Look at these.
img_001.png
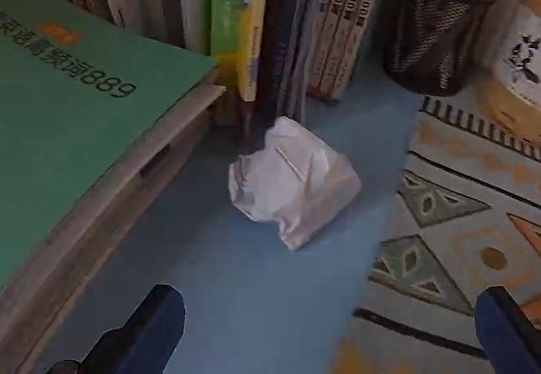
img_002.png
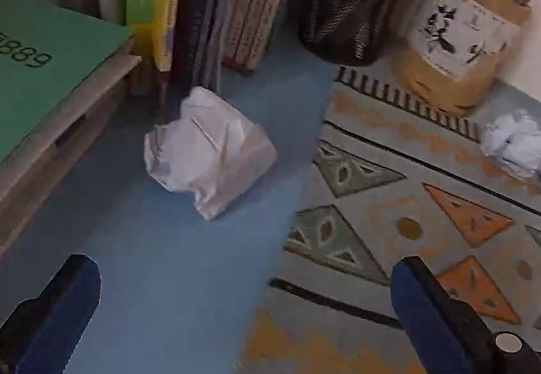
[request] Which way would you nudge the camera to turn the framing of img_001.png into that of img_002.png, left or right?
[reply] Right.
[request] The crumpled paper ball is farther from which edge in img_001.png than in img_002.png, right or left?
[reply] Left.
